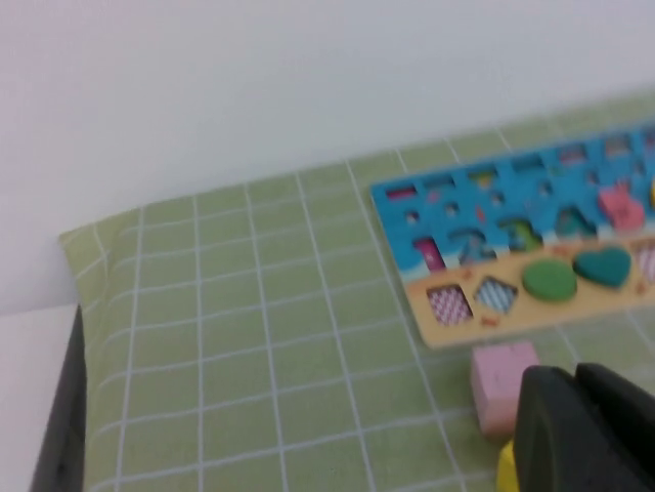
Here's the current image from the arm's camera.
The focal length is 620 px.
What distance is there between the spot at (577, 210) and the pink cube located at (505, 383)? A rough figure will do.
21 cm.
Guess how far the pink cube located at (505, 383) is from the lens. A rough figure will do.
36 cm.
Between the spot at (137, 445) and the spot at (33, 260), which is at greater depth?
The spot at (33, 260).
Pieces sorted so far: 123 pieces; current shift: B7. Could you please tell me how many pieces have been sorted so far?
123 pieces.
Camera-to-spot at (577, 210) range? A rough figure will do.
51 cm.
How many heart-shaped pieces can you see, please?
Just one.
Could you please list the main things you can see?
I can see a green mat with white grid lines, a colourful puzzle board, a pink block, and something yellow partly hidden by the dark gripper.
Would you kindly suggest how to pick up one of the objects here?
Please grip the pink block gently by two opposite sides and lift it straight up.
